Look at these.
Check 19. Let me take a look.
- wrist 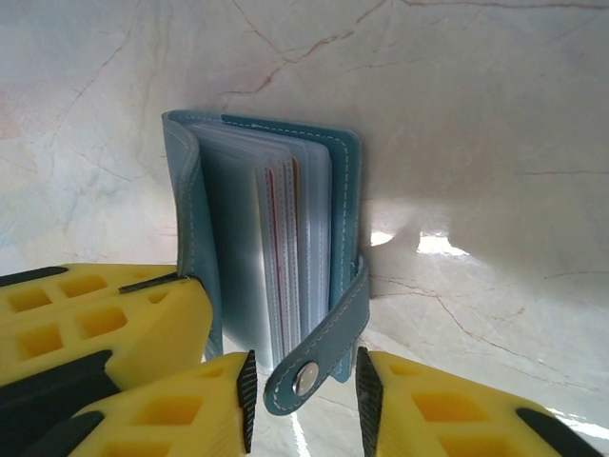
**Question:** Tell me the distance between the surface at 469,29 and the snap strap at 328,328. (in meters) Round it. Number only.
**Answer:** 0.08

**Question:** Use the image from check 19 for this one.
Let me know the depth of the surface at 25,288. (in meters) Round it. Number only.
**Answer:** 0.10

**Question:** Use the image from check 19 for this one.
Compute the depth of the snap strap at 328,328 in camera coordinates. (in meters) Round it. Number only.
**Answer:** 0.11

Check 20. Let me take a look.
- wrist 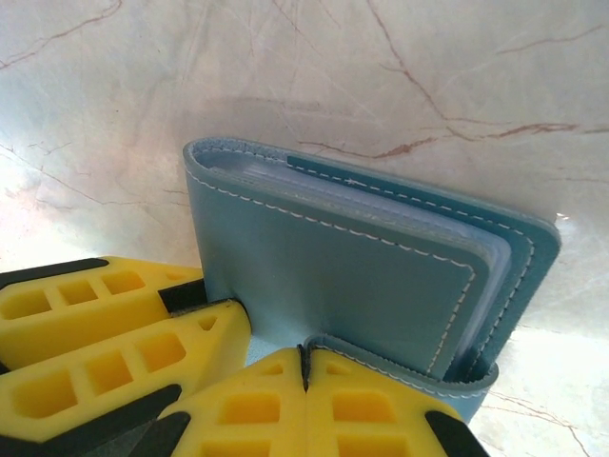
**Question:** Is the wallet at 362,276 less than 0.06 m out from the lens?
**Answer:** no

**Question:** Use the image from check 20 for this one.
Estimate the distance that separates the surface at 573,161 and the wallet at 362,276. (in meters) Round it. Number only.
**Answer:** 0.04

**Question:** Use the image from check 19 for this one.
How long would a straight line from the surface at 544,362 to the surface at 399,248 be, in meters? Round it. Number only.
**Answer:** 0.05

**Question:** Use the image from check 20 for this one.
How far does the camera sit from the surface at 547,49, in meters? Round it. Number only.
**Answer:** 0.06

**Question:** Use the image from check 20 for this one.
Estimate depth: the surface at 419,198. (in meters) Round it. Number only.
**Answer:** 0.08

